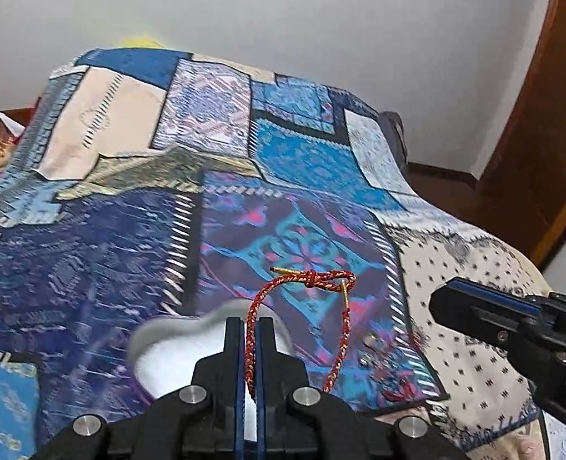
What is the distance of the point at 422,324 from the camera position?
0.311 meters

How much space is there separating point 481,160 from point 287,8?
1.623 metres

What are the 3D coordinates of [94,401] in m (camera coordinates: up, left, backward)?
(-0.106, 0.114, -0.167)

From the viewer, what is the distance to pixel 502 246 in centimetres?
41.6

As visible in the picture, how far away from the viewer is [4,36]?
0.907m

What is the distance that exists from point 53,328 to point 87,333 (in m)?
0.038

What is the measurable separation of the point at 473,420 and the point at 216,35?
1.481 m

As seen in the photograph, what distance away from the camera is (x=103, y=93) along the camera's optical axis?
52.2cm

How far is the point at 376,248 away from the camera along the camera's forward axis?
1.124ft

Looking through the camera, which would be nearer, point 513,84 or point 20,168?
point 20,168

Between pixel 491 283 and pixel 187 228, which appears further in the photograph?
pixel 491 283

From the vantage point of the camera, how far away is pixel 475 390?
254 mm

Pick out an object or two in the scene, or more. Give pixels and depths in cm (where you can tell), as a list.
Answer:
- red braided bracelet (309,280)
- patchwork quilt (95,268): 23.2 cm

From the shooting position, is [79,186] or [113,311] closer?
[113,311]

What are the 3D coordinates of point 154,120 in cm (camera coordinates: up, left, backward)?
(20.1, 22.8, -56.5)

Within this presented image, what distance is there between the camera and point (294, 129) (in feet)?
2.240

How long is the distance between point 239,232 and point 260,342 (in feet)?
0.670

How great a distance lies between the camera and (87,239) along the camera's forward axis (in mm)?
254
